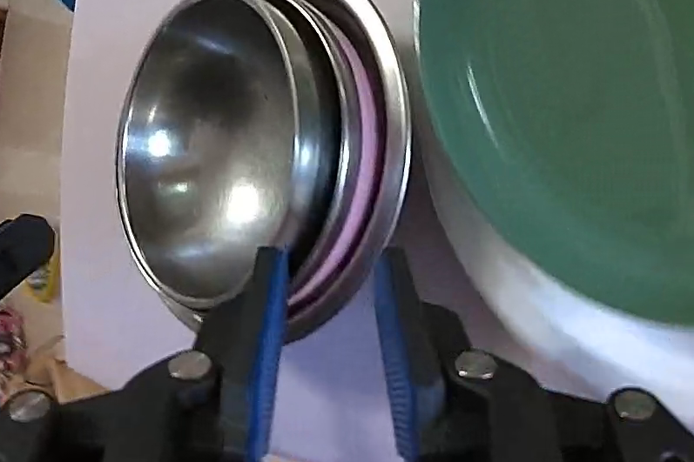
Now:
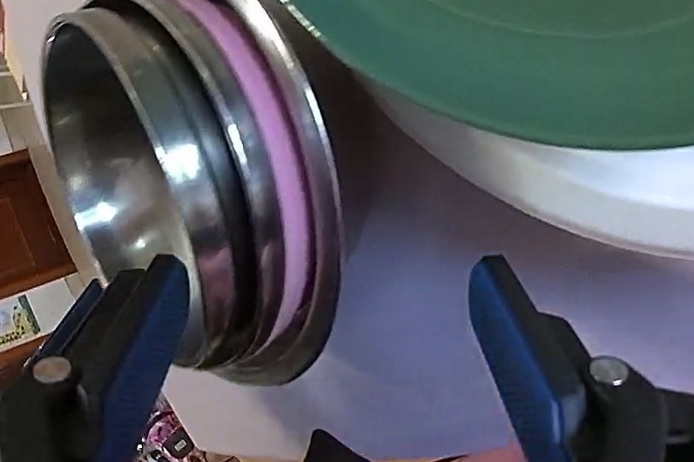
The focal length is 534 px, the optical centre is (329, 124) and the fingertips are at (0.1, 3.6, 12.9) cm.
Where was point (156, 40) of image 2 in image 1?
[310, 56]
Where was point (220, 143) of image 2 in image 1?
[330, 159]
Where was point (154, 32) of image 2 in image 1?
[311, 50]
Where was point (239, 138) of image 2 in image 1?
[347, 164]
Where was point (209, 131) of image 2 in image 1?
[330, 151]
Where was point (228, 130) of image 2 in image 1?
[342, 154]
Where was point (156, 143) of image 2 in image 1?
[297, 140]
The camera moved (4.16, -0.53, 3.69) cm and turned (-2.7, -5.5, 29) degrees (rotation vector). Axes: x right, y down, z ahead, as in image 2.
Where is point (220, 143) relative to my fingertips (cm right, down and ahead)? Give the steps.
In image 1: (330, 159)
Lens distortion: small
With the camera's turn undone = (330, 159) rotated by (2.7, 5.5, -29) degrees = (390, 117)
Disparity in x = 390 - 220 = 170 px
Pixels from centre = 390 - 329 = 61 px
Depth = (focal length * move right - pixels from centre * move ahead) / disparity = (534 * 4.16 - 61 * 3.69) / 170 = (2221.44 - 225.09) / 170 = 1996.35 / 170 = 11.7 cm
Right of the camera = (x - centre x) * depth / focal length = (220 - 329) * 11.7 / 534 = -2.4 cm
Down from the camera = (y - centre y) * depth / focal length = (143 - 124) * 11.7 / 534 = 0.4 cm
From the fingertips = (right, down, depth) - fingertips = (-2.4, 0.4, 11.7) - (0.1, 3.6, 12.9) = (-2.5, -3.2, -1.2) cm
Between the fingers? no
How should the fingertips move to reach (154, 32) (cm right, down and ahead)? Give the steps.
In image 1: (311, 50)
Lens distortion: small
With the camera's turn undone = (311, 50) rotated by (2.7, 5.5, -29) degrees = (320, 31)
Disparity in x = 320 - 154 = 166 px
Pixels from centre = 320 - 329 = -9 px
Depth = (focal length * move right - pixels from centre * move ahead) / disparity = (534 * 4.16 - (-9) * 3.69) / 166 = (2221.44 - (-33.21)) / 166 = 2254.65 / 166 = 13.6 cm
Right of the camera: about -4.7 cm
Down from the camera: about -2.5 cm
From the fingertips = (right, down, depth) - fingertips = (-4.7, -2.5, 13.6) - (0.1, 3.6, 12.9) = (-4.8, -6.1, 0.7) cm
Between the fingers? no
